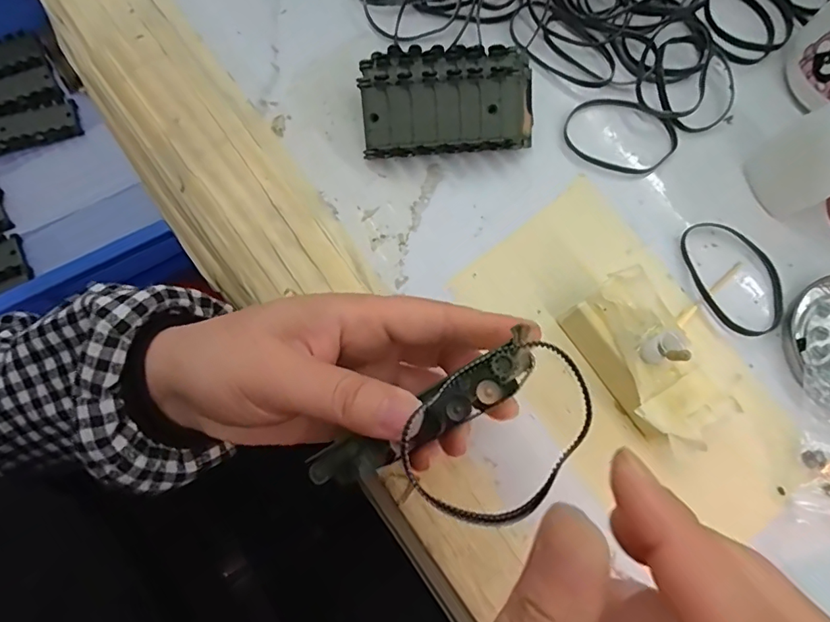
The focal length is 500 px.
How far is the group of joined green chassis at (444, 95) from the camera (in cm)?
28.9
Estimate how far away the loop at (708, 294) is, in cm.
28.5
